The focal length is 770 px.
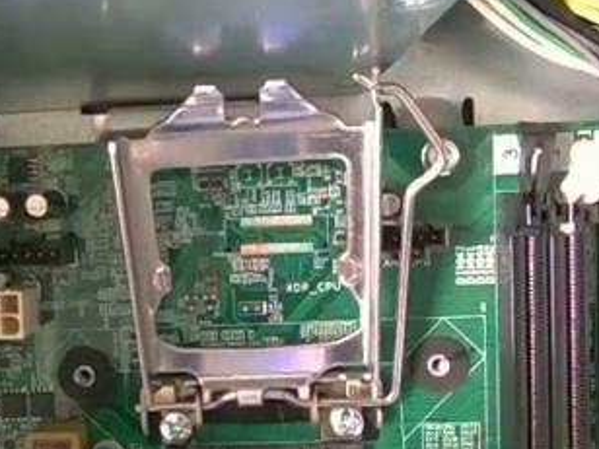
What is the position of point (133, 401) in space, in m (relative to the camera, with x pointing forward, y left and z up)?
(0.161, 0.036, -0.038)

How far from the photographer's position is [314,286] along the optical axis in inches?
6.40

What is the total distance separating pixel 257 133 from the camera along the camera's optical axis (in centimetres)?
13.3

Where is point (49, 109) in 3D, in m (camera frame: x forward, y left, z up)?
(0.162, 0.054, 0.025)

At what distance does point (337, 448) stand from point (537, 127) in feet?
0.25

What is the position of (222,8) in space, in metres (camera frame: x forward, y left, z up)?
(0.089, 0.009, 0.025)

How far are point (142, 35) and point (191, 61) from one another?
0.063 feet

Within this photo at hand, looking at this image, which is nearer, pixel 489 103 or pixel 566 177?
pixel 566 177

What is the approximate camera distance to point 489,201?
16.4 centimetres

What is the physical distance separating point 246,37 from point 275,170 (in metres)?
0.06

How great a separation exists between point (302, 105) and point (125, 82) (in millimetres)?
32

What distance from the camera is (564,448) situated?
16.1 centimetres

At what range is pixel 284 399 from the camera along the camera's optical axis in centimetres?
15.6

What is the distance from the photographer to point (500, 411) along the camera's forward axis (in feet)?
0.54

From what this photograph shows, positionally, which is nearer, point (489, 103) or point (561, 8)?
point (561, 8)

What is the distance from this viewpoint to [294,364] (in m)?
0.16

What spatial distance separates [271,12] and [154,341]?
0.08 metres

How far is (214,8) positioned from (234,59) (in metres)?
0.03

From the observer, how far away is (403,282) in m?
0.15

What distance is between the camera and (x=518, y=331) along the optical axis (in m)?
0.16
